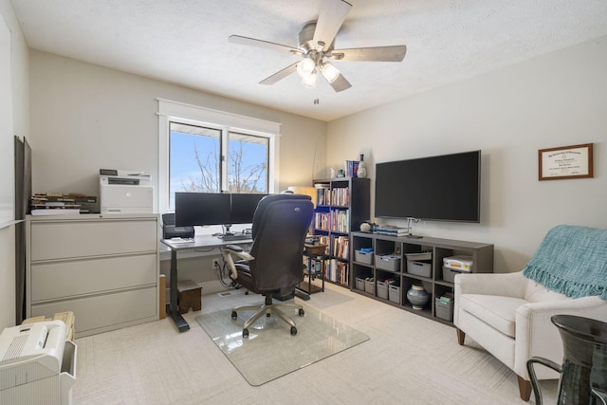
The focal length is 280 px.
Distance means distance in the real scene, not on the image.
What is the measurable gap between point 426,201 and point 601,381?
2555 millimetres

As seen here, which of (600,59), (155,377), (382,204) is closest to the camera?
(155,377)

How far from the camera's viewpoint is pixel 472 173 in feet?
8.94

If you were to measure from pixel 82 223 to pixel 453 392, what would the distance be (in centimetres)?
298

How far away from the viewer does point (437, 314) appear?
2672mm

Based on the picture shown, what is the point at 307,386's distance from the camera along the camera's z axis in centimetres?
172

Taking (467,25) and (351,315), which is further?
(351,315)

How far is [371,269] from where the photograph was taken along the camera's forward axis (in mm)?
3627

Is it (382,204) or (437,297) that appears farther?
(382,204)

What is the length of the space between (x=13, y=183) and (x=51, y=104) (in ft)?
4.12

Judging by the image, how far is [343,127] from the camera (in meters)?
4.38

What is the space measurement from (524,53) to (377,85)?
131 cm

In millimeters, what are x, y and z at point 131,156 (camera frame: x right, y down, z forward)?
(-1836, -486, 2953)

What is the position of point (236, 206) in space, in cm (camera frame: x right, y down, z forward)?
(-81, 5, 334)

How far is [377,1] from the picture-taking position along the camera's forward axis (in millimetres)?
1803

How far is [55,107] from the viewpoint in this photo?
101 inches

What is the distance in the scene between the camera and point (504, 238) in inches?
104

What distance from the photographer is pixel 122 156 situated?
290 centimetres

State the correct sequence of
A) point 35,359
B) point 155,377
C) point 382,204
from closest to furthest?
point 35,359, point 155,377, point 382,204

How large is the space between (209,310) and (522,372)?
2.57 metres

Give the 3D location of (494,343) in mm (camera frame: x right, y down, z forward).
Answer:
(1265, 935, 1832)

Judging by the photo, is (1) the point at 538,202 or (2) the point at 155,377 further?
(1) the point at 538,202

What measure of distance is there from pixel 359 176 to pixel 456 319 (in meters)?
2.09
